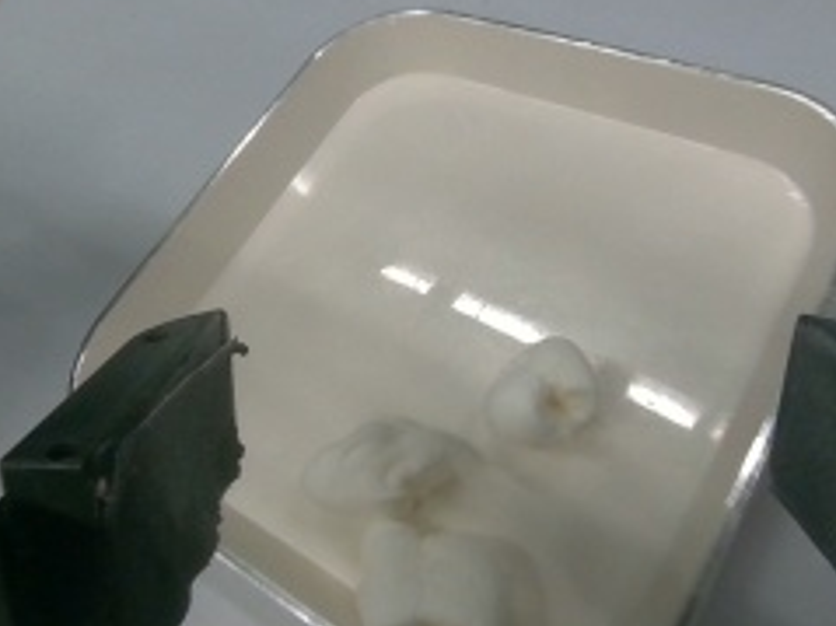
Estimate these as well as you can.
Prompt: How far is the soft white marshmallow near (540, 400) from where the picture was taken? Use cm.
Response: 16 cm from the camera.

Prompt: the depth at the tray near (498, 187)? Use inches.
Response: The tray near (498, 187) sits about 8 in away.

